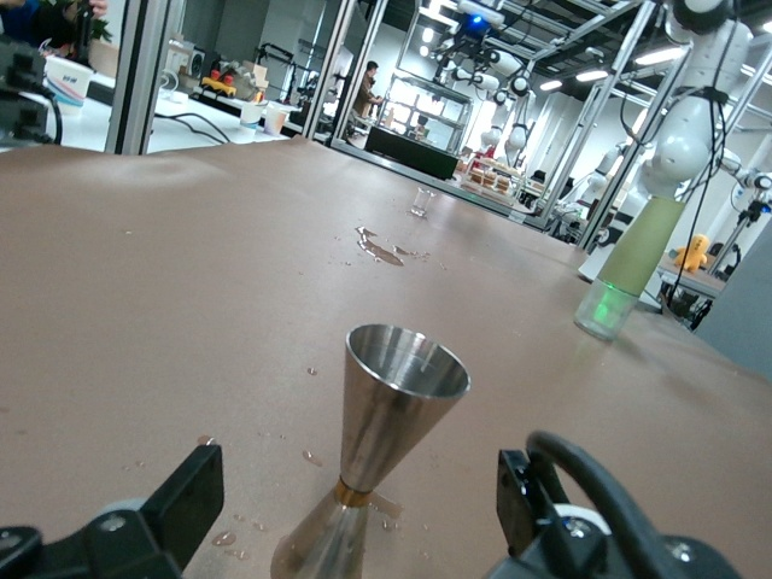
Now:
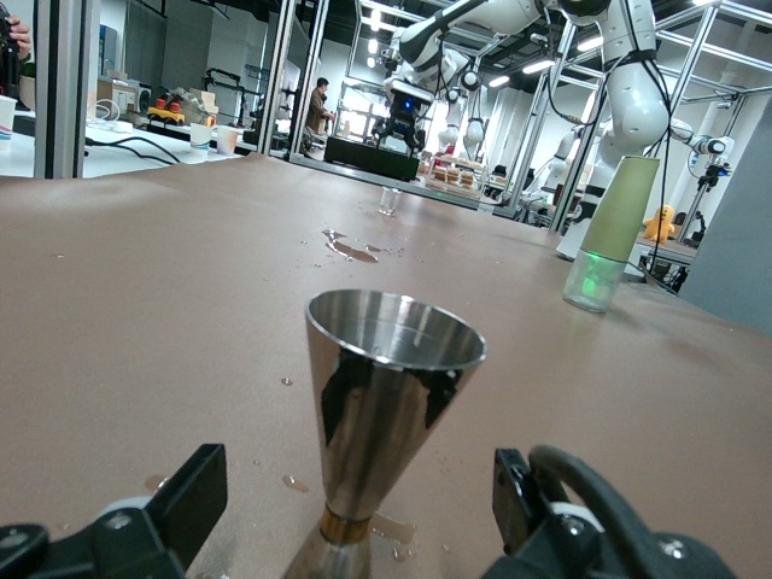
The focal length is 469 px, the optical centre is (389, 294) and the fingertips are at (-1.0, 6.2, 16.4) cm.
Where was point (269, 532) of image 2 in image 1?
[289, 493]
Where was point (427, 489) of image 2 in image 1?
[418, 478]
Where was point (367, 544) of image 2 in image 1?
[365, 511]
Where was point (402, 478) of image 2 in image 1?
[397, 467]
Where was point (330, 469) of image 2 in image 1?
[345, 451]
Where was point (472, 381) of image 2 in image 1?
[460, 404]
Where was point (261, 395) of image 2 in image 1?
[290, 380]
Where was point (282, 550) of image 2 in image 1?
[298, 508]
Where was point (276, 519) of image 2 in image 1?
[295, 484]
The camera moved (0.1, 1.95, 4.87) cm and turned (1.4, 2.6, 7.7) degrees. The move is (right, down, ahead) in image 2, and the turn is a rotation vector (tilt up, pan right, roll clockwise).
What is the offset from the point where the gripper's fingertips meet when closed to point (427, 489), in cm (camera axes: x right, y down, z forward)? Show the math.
Same point in image 1: (418, 478)
Lens distortion: small
Corrected for the turn = (418, 478) rotated by (-1.4, -2.6, -7.7) degrees = (422, 487)
Parallax in x = 422 - 427 = -5 px, too small to triangulate
Estimated depth ≈ 24.3 cm
Right of the camera = (x - centre x) * depth / focal length = (427 - 389) * 24.3 / 469 = 2.0 cm
Down from the camera = (y - centre y) * depth / focal length = (489 - 294) * 24.3 / 469 = 10.1 cm
Offset = (right, down, depth) - fingertips = (2.0, 10.1, 24.3) - (-1.0, 6.2, 16.4) = (3.0, 3.9, 7.9) cm
Would closing now pinch that exact spot? no
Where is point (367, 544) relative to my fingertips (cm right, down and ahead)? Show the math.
Same point in image 1: (365, 511)
Lens distortion: small
Corrected for the turn = (365, 511) rotated by (-1.4, -2.6, -7.7) degrees = (374, 528)
Parallax in y = 528 - 544 = -16 px
Pixels from centre = 528 - 294 = 234 px
Depth = (focal length * move down - pixels from centre * move ahead) / parallax = (469 * 1.95 - 234 * 4.87) / (-16) = (914.55 - 1139.58) / (-16) = -225.03 / (-16) = 14.1 cm
Right of the camera = (x - centre x) * depth / focal length = (367 - 389) * 14.1 / 469 = -0.7 cm
Down from the camera = (y - centre y) * depth / focal length = (544 - 294) * 14.1 / 469 = 7.5 cm
Offset = (right, down, depth) - fingertips = (-0.7, 7.5, 14.1) - (-1.0, 6.2, 16.4) = (0.3, 1.3, -2.3) cm
Would closing now pinch that exact spot? maybe
